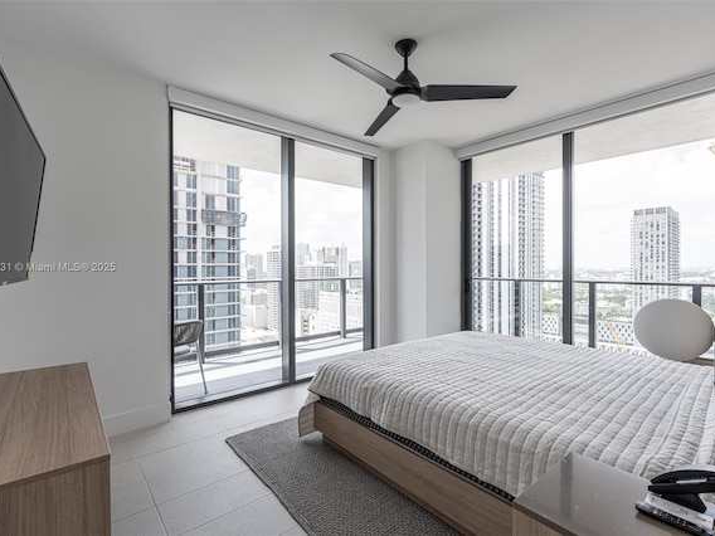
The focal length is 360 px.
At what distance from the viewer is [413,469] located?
5.74 ft

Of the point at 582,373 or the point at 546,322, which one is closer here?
the point at 582,373

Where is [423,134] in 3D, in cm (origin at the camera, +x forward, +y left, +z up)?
(400, -74, 150)

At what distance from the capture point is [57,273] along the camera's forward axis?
2.41 m

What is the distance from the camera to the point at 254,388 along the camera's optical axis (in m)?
3.50

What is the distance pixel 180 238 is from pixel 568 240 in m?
4.03

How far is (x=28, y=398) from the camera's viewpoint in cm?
147

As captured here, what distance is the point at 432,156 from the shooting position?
428cm

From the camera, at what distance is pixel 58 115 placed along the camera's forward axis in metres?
2.42

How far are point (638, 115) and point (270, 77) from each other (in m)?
3.23

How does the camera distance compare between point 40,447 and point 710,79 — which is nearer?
point 40,447

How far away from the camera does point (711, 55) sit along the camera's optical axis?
2.50m

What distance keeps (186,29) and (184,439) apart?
2.70 meters

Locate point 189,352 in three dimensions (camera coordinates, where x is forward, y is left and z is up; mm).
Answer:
(3317, 1556, -788)

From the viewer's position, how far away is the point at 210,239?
13.4 feet

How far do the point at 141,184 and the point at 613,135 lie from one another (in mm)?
4280

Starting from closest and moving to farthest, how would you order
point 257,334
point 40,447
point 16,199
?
point 40,447
point 16,199
point 257,334

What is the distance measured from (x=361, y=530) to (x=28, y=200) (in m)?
2.17

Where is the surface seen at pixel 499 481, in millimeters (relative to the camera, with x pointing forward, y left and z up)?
(1378, -546, -822)

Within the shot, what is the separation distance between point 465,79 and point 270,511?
123 inches

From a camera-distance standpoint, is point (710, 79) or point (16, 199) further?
point (710, 79)

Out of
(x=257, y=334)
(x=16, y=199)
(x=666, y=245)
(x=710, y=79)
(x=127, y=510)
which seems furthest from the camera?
(x=257, y=334)

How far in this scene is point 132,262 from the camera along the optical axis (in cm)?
271
